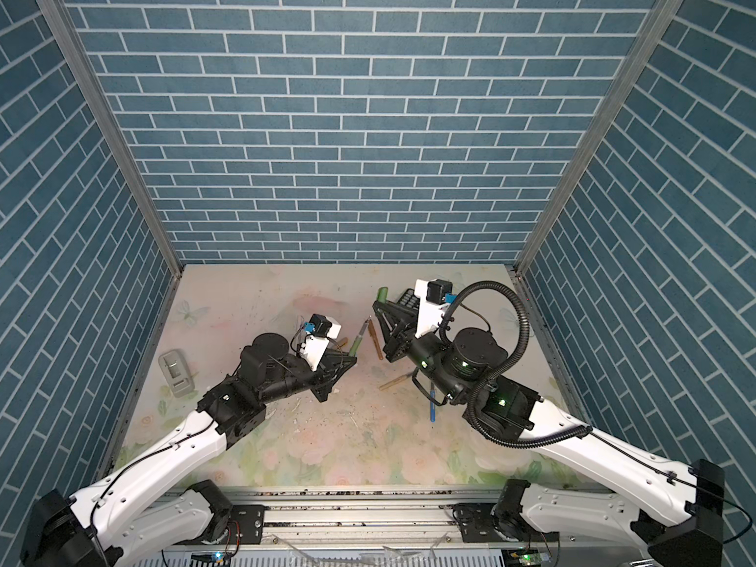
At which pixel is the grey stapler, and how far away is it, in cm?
(173, 364), 96.9 cm
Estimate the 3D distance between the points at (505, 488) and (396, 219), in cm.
75.8
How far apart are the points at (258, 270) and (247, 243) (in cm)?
10.1
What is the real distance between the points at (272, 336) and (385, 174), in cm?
63.5
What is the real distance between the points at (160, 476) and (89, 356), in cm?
51.7
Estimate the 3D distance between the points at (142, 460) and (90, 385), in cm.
48.3
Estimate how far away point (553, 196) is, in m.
1.06
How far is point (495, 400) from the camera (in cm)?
50.9
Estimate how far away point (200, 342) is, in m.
1.06
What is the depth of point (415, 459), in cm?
83.8
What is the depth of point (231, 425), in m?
0.52
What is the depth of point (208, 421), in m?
0.52
